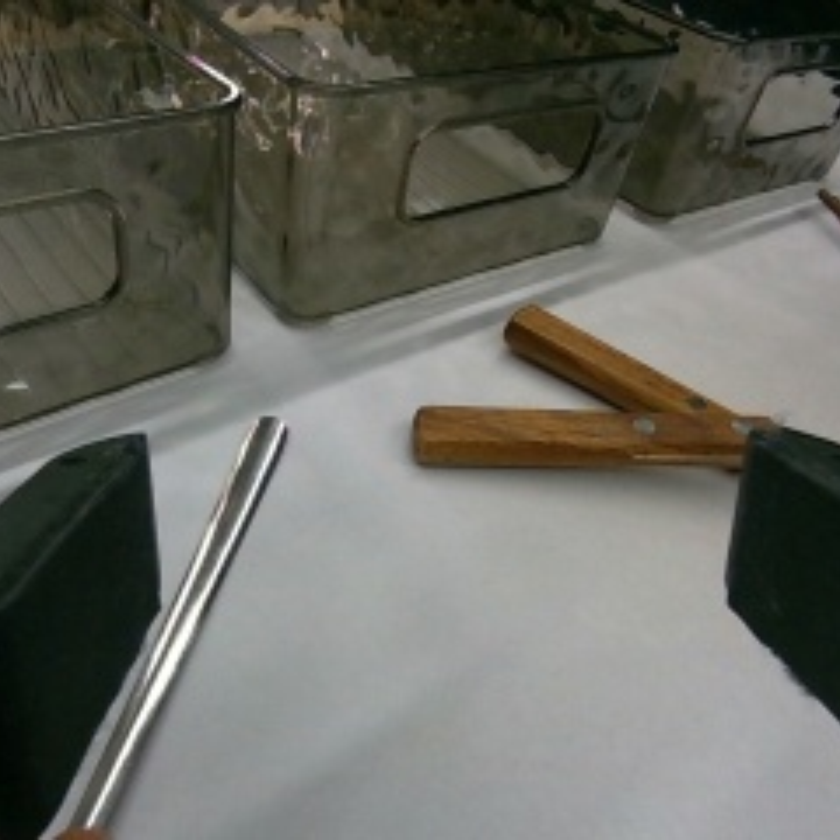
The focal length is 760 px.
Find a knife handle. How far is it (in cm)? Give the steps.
Pixel: (463, 435)
Endpoints: (591, 465), (593, 409)
Span in the image = √((593 − 591)² + (465 − 409)²) = 56 px
Physical span ≈ 1.5 cm
Depth = focal length × physical span / span in the image = 760 × 1.5 / 56 = 20.4 cm
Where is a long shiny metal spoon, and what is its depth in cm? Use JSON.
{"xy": [257, 456], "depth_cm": 20.0}
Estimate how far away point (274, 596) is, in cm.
17.0
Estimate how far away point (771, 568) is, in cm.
8.8
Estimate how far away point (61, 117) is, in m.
0.28
